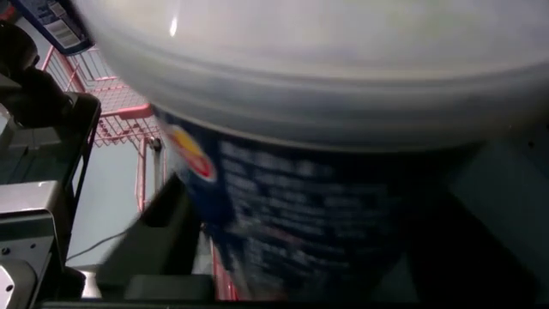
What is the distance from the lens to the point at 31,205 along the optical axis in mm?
384

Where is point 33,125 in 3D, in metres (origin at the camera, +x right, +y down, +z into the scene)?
(-0.392, -0.048, 0.457)

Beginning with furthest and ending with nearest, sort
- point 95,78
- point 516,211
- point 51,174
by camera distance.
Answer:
point 95,78 > point 51,174 > point 516,211

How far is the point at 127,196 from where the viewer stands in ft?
4.146

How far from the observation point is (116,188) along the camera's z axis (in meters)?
1.301

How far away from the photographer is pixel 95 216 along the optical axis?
48.60 inches

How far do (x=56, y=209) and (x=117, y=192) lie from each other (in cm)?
98.9

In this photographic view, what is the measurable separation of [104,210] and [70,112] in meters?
0.915

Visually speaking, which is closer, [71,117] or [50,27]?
[50,27]

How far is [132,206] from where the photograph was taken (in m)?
1.229

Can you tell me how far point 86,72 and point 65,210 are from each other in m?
0.696

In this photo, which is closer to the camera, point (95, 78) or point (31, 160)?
point (31, 160)

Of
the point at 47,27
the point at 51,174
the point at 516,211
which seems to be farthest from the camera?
the point at 51,174

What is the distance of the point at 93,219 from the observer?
123.0cm

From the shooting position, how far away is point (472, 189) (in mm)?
252

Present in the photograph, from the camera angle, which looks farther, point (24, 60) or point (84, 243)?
point (84, 243)

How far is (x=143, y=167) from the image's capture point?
1289 mm

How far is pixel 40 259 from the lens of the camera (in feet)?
1.208

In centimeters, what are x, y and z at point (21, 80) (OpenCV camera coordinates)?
(-37.7, -11.3, 41.9)

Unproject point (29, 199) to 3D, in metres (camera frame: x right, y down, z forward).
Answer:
(-0.340, 0.061, 0.389)

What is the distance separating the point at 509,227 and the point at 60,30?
1.664 feet

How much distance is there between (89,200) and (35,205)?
1055 mm
